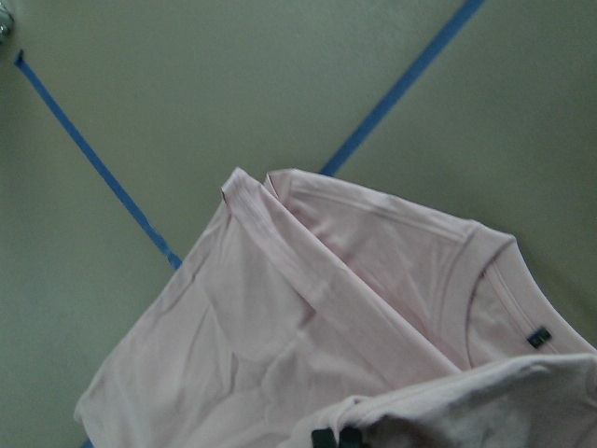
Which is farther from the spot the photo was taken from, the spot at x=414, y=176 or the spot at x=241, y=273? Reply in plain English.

Farther: the spot at x=241, y=273

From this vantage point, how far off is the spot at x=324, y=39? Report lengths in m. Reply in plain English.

Roughly 0.314 m from the viewpoint.

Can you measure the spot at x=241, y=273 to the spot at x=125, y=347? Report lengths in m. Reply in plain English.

0.137 m

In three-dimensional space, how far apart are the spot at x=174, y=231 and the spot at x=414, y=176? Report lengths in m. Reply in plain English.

~0.204 m

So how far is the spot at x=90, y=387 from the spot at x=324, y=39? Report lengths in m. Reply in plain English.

0.365 m

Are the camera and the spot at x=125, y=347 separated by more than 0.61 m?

no

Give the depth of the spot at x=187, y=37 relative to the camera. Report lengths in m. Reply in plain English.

Close to 0.373 m.

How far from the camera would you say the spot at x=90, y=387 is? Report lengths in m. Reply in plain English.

About 0.398 m.

